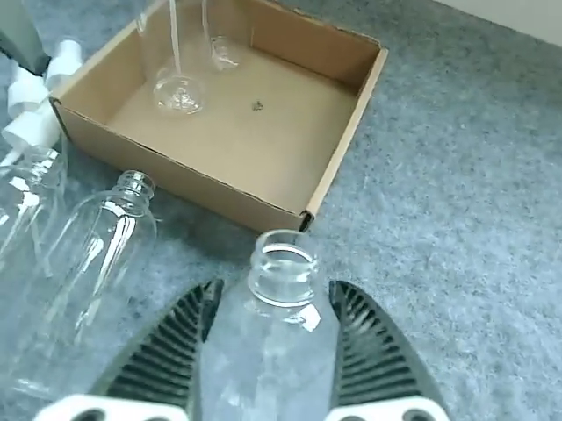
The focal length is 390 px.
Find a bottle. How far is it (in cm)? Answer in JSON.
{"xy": [104, 243], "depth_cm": 21.2}
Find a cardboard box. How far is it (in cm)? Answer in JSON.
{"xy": [258, 166], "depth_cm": 25.6}
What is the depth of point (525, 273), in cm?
24.9
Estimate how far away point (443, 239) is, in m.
0.252
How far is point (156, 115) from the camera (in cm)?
26.2
